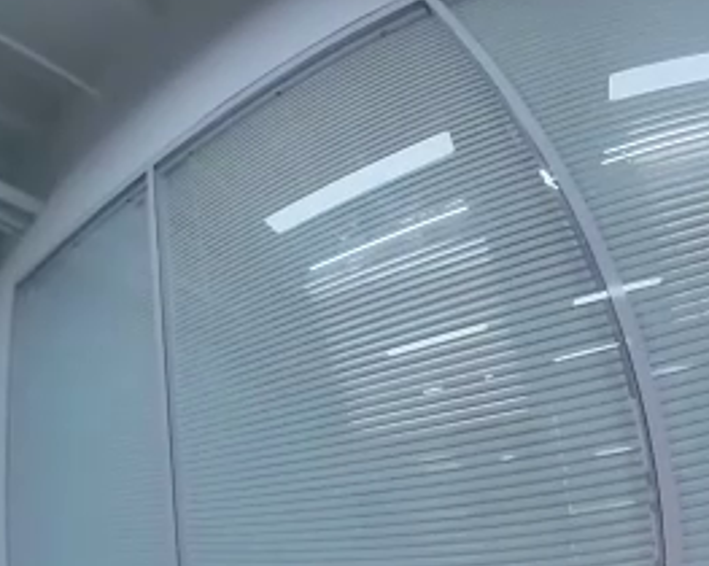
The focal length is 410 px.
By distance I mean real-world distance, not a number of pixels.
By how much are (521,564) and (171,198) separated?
1.285 m

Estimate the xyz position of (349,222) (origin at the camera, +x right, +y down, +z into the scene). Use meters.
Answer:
(-0.010, -0.133, 0.977)

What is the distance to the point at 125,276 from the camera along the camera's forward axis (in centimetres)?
122.1

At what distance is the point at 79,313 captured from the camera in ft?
4.135

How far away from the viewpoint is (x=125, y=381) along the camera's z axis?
3.506ft

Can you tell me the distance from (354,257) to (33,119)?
1.979 m

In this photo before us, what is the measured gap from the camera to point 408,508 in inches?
28.26

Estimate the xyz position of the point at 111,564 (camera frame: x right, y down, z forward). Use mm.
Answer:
(-654, 807, 845)

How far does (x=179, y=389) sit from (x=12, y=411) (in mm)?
1033

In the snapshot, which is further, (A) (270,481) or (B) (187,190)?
(B) (187,190)

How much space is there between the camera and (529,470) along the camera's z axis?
68.3 centimetres

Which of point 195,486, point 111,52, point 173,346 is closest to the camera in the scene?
point 195,486

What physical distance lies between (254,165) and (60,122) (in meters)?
1.444

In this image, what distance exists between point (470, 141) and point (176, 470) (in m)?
1.016

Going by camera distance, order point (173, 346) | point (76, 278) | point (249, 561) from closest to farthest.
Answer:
point (249, 561)
point (173, 346)
point (76, 278)

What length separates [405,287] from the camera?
0.879m

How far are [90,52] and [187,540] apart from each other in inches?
87.20

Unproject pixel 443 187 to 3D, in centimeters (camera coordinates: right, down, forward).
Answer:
(18.2, -19.4, 92.3)

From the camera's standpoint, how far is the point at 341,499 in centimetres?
75.7

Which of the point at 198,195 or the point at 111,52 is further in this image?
the point at 111,52

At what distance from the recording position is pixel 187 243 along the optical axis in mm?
1146

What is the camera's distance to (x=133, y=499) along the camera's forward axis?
0.907 m

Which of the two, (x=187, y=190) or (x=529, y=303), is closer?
(x=529, y=303)
